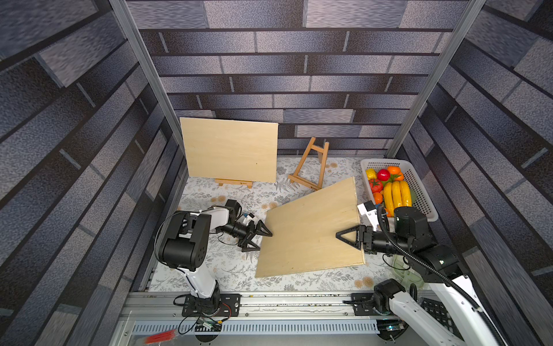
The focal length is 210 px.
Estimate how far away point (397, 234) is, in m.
0.530
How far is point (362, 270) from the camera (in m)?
0.836
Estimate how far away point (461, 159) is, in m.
0.773
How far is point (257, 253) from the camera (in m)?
0.877
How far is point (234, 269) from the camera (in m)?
0.837
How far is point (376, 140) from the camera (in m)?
1.199
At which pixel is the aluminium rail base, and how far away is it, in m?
(307, 314), 0.748 m
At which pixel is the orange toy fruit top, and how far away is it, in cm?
(395, 170), 103.6 cm
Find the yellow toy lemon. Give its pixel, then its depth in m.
(371, 174), 1.050 m
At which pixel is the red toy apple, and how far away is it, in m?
(383, 175), 1.019 m
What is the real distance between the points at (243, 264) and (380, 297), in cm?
50.4
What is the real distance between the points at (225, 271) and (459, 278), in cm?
73.5
